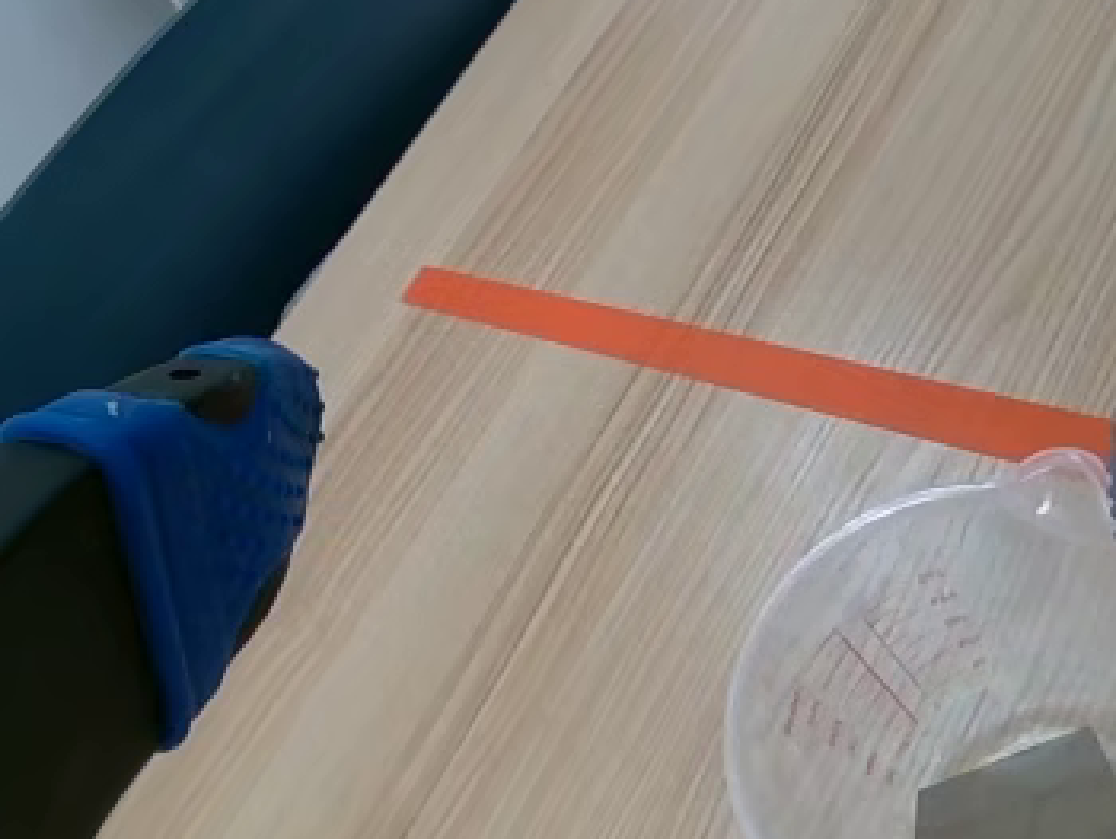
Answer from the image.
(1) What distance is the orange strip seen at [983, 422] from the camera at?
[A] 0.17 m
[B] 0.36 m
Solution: B
